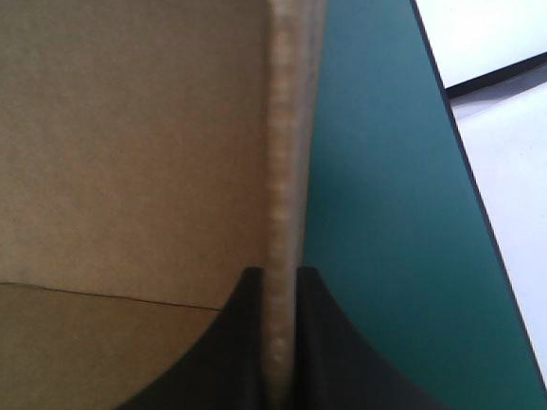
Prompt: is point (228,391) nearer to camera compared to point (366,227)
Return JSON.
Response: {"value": true}

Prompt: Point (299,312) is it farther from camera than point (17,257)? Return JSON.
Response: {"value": false}

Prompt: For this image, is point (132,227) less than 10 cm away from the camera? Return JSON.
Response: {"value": false}

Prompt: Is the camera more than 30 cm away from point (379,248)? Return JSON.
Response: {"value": false}

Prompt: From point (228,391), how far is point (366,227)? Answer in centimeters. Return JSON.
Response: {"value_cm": 15.3}

